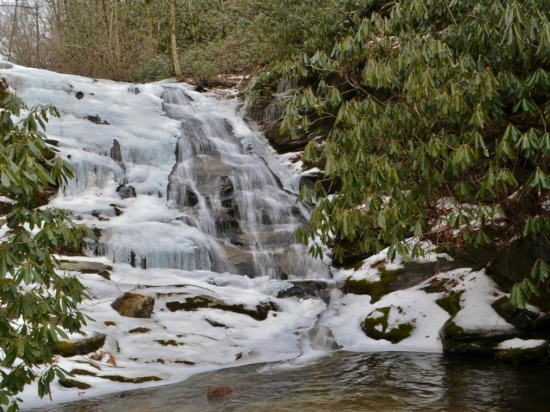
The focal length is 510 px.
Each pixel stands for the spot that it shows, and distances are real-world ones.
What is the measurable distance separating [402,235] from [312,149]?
1.48 meters

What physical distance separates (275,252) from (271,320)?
2862 mm

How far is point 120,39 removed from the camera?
77.8ft

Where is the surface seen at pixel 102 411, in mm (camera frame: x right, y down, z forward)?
(-1901, 2263, 5651)

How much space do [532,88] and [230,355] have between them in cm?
546

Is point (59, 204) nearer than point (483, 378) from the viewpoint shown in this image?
No

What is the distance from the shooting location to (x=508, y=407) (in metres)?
5.47

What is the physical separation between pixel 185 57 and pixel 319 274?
15.5 m

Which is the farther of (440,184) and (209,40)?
(209,40)

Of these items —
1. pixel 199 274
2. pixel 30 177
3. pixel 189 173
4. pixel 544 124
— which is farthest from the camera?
pixel 189 173

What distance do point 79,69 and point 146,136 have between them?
9.00 m

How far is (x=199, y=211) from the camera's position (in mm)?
12729

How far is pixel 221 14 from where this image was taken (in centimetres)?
2702

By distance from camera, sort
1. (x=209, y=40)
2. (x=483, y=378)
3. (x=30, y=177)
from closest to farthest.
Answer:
(x=30, y=177) < (x=483, y=378) < (x=209, y=40)

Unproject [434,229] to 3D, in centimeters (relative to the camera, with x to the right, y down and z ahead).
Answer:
(335, 48, 1074)

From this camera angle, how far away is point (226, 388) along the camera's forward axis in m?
6.19

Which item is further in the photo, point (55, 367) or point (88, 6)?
point (88, 6)

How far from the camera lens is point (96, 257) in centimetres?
1042

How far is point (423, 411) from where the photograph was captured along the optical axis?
5.35 m

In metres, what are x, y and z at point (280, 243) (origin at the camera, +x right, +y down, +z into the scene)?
(0.14, 0.89, 12.24)

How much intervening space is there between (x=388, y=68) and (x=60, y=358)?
546cm

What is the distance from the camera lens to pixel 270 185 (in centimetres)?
1454

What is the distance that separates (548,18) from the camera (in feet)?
18.9
